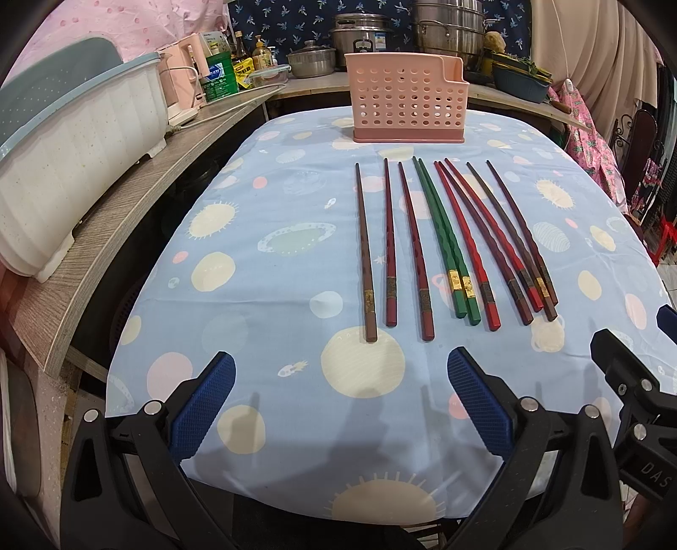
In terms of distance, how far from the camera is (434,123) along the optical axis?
13.27 inches

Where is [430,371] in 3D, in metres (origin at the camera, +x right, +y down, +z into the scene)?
(0.059, 0.063, 0.153)

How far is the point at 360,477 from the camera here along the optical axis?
115mm

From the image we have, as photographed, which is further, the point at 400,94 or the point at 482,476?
the point at 400,94

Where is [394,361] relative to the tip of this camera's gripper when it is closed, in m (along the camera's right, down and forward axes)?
(0.036, 0.023, 0.031)

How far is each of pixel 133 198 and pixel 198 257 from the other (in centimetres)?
13.5

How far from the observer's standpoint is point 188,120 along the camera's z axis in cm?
45.7

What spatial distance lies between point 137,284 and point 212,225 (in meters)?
0.433

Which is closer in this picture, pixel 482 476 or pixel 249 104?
pixel 482 476

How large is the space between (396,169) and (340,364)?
0.823 feet

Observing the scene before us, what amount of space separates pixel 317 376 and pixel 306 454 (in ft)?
0.173

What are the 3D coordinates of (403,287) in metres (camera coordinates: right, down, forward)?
(0.049, 0.010, 0.197)

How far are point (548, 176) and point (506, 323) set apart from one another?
0.979 ft

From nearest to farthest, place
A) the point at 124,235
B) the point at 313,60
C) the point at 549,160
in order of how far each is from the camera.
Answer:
the point at 124,235
the point at 549,160
the point at 313,60

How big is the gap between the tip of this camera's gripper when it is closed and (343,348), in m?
0.043

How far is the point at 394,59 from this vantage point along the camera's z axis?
0.262 meters

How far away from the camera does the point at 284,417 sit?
0.143 m

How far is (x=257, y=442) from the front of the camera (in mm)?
132

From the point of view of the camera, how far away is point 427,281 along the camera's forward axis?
0.627 ft

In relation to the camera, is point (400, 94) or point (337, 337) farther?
point (400, 94)

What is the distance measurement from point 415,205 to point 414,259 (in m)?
0.077

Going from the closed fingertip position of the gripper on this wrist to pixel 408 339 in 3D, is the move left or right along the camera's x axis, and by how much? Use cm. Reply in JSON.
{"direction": "right", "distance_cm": 4.7}

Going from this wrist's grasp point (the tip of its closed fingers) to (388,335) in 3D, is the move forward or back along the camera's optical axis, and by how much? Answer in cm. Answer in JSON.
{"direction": "forward", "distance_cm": 4.3}

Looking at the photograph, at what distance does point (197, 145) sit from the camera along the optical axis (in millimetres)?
315

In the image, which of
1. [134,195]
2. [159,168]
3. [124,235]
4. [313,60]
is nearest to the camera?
[124,235]

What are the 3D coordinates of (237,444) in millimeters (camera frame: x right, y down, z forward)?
(-66, 109, 131)

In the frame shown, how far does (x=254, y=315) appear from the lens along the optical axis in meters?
0.195
